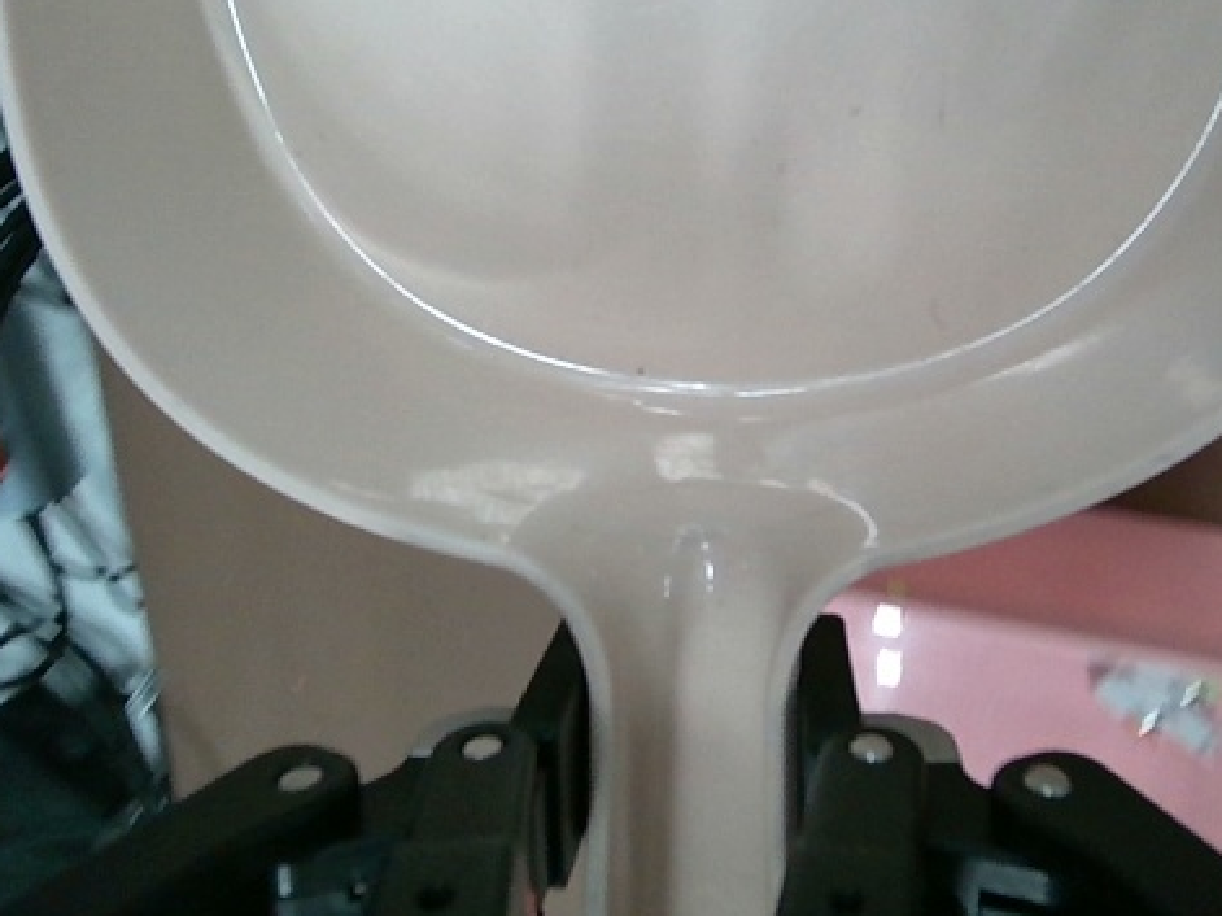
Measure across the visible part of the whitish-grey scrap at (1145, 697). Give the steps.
Physical span ≈ 4.9 cm
Edges: (1090, 679), (1216, 721)
Span in the image = √((1216 - 1090)² + (721 - 679)²) = 133 px
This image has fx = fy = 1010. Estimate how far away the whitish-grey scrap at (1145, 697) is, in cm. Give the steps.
Depth = focal length · physical span / span in the image = 1010 · 4.9 / 133 = 37.2 cm
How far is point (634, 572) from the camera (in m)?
0.15
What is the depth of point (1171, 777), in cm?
39.1
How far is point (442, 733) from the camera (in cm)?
12.1
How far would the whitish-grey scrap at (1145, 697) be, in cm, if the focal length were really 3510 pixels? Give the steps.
Depth = focal length · physical span / span in the image = 3510 · 4.9 / 133 = 129.3 cm
